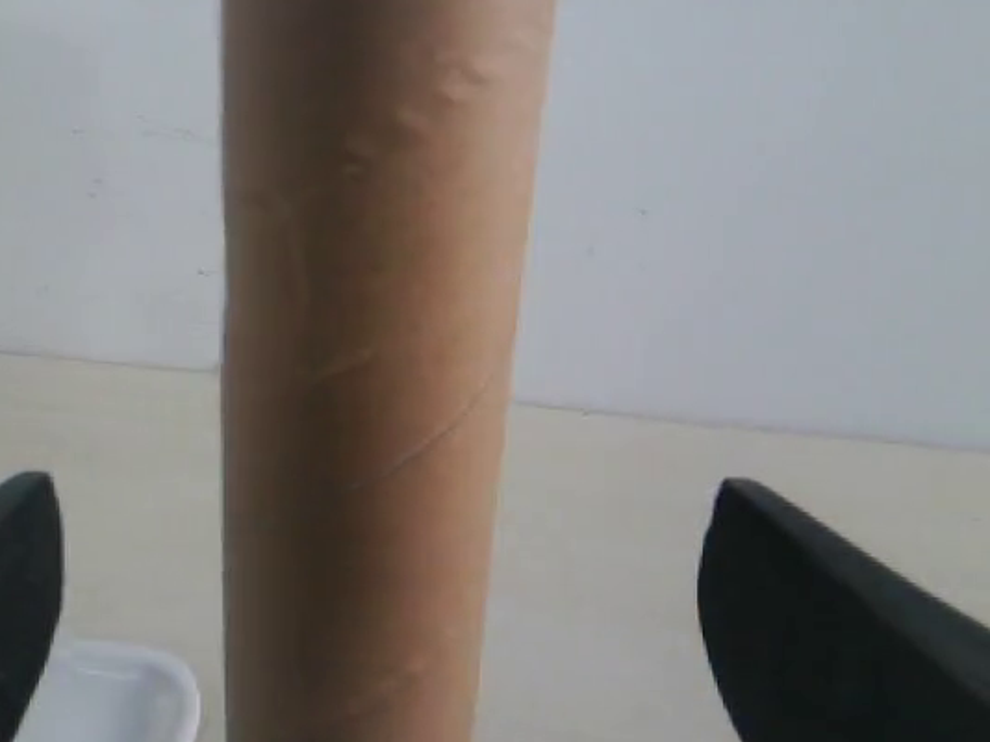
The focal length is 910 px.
The fingertips would come level with the tray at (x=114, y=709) after a forward move of 156 millimeters.
To line the gripper up with the tray, it should move 97 millimeters to the left and 181 millimeters down.
